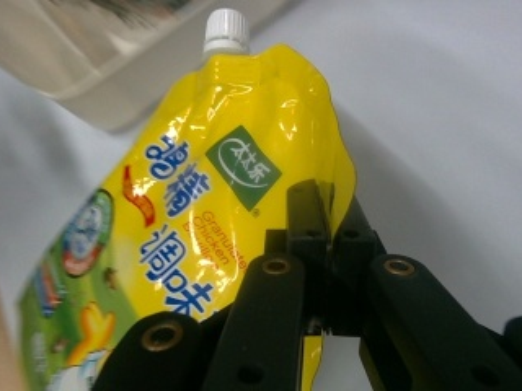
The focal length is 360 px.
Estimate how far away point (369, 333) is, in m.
0.074
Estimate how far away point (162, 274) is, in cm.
11.9
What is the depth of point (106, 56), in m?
0.270
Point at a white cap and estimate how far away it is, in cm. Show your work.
Pixel: (227, 30)
Opposite edges: (206, 33), (248, 33)
Size in pixels = 248 - 206 = 42 px
Physical size ≈ 2.0 cm
Distance from the camera = focal length * physical size / size in pixels = 360 * 2.0 / 42 = 17.1 cm
